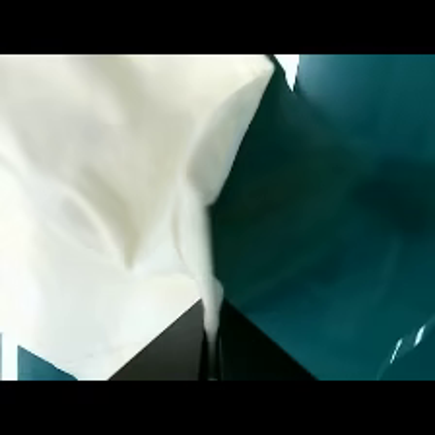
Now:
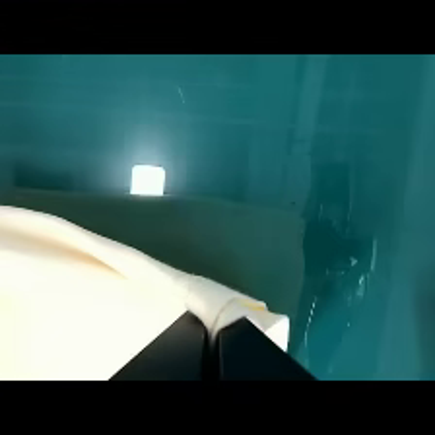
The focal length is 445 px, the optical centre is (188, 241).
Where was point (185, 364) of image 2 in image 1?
on the gripper
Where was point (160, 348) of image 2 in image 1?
on the gripper
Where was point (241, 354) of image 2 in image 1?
on the gripper
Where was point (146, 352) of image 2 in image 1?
on the gripper
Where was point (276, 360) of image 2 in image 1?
on the gripper
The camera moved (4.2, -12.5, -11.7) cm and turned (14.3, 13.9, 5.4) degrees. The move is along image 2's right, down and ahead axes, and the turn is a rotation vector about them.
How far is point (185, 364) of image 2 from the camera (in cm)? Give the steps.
Match in image 1: it moves with the camera, so can't triangulate
Depth by eye ≈ 11.3 cm
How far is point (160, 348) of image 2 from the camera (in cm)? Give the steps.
Match in image 1: it moves with the camera, so can't triangulate
Depth by eye ≈ 12.1 cm
